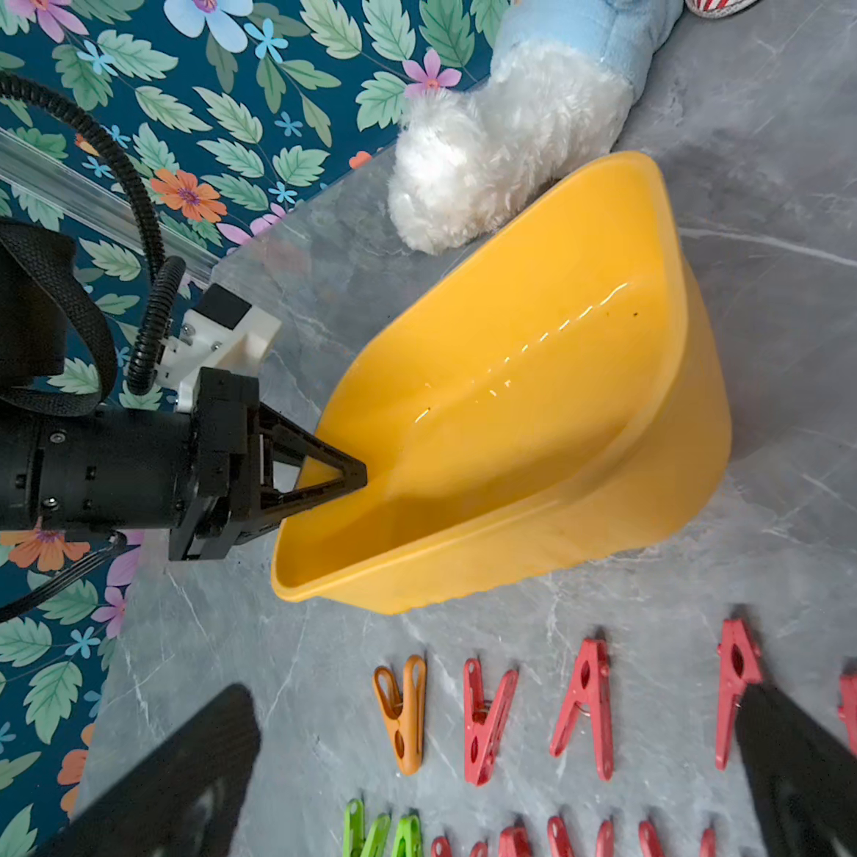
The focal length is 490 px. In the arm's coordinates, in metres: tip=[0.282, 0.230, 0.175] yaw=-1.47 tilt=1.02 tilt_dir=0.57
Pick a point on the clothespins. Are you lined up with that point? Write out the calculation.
Clothespins: at (592, 671)
Going straight down, the gripper lands at: (706, 682)
Error right in the image: about -0.049 m
Error up in the image: about 0.003 m
Image right, in the arm's axes = (cos(yaw), sin(yaw)) = (cos(-1.47), sin(-1.47)) = (0.101, -0.995)
Image up, in the arm's axes = (-sin(yaw), cos(yaw)) = (0.995, 0.101)
Move = error right * image right + error up * image up = -0.049 * (0.101, -0.995) + 0.003 * (0.995, 0.101) = (-0.002, 0.049) m
Goal = tip + move = (0.282, 0.230) + (-0.002, 0.049) = (0.280, 0.279) m
Distance to move = sqrt((-0.002)^2 + 0.049^2) = 0.049 m
Lined up (within 0.02 m)? 0.049 >= 0.02, so no
